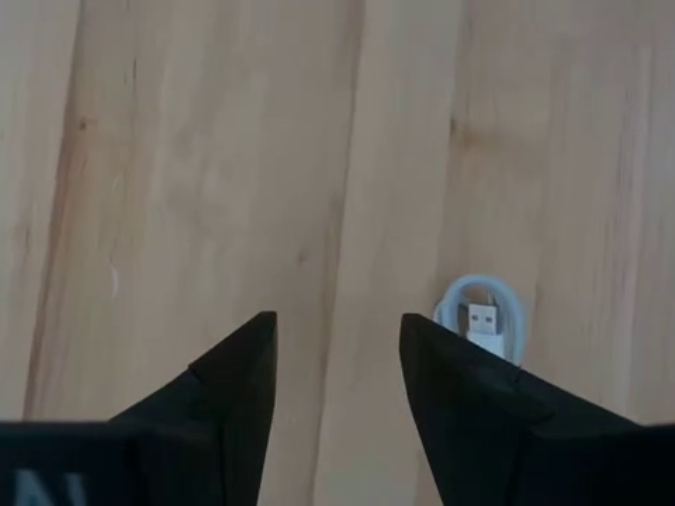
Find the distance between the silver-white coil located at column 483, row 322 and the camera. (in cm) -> 20.8 cm
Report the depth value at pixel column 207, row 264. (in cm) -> 21.9 cm
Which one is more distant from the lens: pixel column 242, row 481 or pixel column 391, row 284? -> Pixel column 391, row 284
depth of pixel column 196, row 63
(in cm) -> 22.3 cm
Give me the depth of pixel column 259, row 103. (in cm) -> 22.6 cm
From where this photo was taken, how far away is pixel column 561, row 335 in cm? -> 23.6 cm
